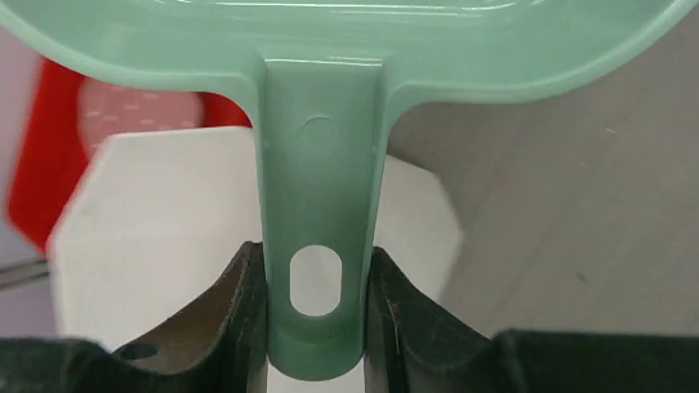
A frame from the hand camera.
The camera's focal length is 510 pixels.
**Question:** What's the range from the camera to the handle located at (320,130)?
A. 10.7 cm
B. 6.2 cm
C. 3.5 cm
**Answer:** A. 10.7 cm

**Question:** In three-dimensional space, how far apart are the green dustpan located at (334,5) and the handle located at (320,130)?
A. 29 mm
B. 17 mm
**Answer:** A. 29 mm

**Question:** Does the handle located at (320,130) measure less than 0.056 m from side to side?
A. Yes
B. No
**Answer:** A. Yes

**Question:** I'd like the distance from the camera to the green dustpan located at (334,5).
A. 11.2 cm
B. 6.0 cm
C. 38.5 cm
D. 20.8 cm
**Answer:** A. 11.2 cm

